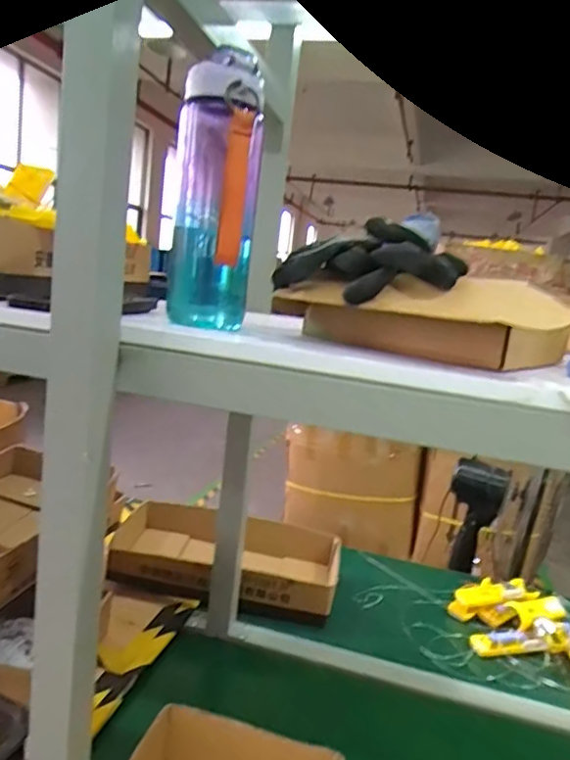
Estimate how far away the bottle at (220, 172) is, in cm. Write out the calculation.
Endpoints: (227, 46), (207, 329)
Physical size ≈ 25.4 cm
Size in pixels = √((227 - 207)² + (329 - 46)²) = 284 px
Focal length ≈ 560 px
Distance from the camera = focal length · physical size / size in pixels = 560 · 25.4 / 284 = 50.1 cm
